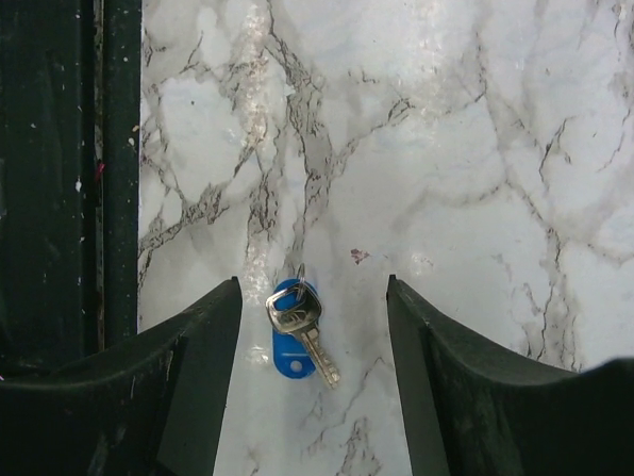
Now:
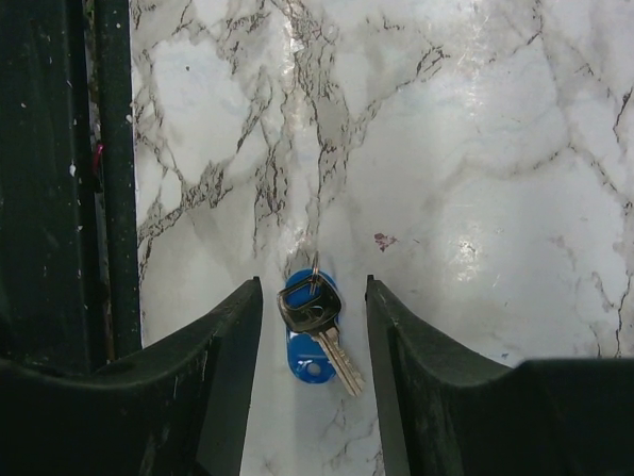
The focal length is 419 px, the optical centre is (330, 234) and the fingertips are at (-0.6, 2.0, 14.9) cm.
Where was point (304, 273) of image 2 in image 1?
[290, 282]
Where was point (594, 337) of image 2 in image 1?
[525, 335]
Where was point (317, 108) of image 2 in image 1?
[305, 142]
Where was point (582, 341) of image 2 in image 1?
[516, 338]
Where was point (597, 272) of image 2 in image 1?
[527, 283]
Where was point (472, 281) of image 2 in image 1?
[431, 290]
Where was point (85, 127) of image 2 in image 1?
[91, 147]
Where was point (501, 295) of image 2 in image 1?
[453, 301]
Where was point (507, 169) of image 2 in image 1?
[459, 199]
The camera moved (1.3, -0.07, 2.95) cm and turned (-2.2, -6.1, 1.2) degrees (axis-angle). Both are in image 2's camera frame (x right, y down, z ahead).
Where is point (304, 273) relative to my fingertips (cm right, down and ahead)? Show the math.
In image 1: (290, 282)
Lens distortion: small
Without the rotation = (290, 282) rotated by (2.2, 6.1, -1.2) degrees = (336, 266)
Parallax in x = 336 − 304 = 32 px
Pixels from centre = 336 − 330 = 6 px
Depth = (focal length × move right − pixels from centre × move ahead) / parallax = (419 × 1.3 − 6 × 2.95) / 32 = (544.7 − 17.7) / 32 = 527 / 32 = 16.5 cm
Right of the camera = (x − centre x) × depth / focal length = (304 − 330) × 16.5 / 419 = -1.0 cm
Down from the camera = (y − centre y) × depth / focal length = (273 − 234) × 16.5 / 419 = 1.5 cm
From the fingertips = (right, down, depth) − fingertips = (-1.0, 1.5, 16.5) − (-0.6, 2.0, 14.9) = (-0.4, -0.5, 1.6) cm
Would closing now pinch that exact spot? maybe
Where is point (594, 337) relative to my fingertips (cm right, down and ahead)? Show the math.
In image 1: (525, 335)
Lens distortion: small
Without the rotation = (525, 335) rotated by (2.2, 6.1, -1.2) degrees = (582, 319)
Parallax in y = 319 − 337 = -18 px
Pixels from centre = 319 − 234 = 85 px
Depth = (focal length × move down − pixels from centre × move ahead) / parallax = (419 × (-0.07) − 85 × 2.95) / (-18) = (-29.33 − 250.75) / (-18) = -280.08 / (-18) = 15.6 cm
Right of the camera ≈ 10.0 cm
Down from the camera ≈ 3.9 cm
From the fingertips = (right, down, depth) − fingertips = (10.0, 3.9, 15.6) − (-0.6, 2.0, 14.9) = (10.6, 1.9, 0.7) cm
Would closing now pinch that exact spot? no
